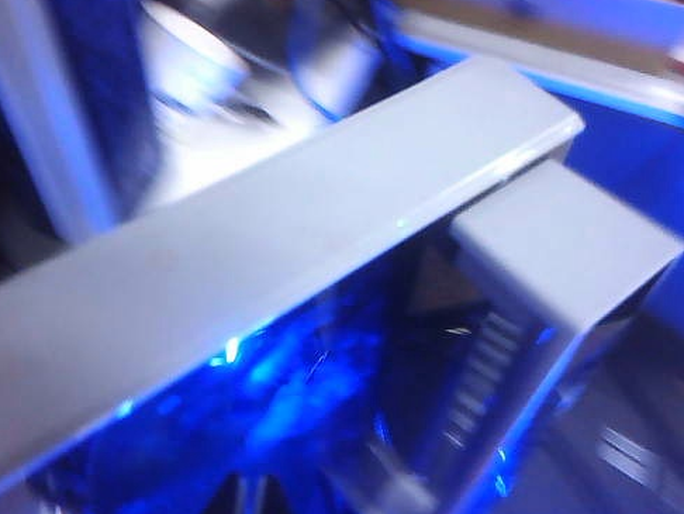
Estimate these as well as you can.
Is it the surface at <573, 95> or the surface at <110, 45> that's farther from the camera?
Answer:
surface at <573, 95>
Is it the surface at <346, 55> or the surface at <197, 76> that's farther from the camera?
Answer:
surface at <346, 55>
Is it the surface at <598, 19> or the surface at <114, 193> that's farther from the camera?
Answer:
surface at <598, 19>
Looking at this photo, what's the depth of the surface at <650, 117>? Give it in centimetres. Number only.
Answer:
57.2
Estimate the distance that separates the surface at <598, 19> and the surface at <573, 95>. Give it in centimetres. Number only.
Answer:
6.6
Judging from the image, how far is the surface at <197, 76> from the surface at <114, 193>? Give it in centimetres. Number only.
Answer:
17.4
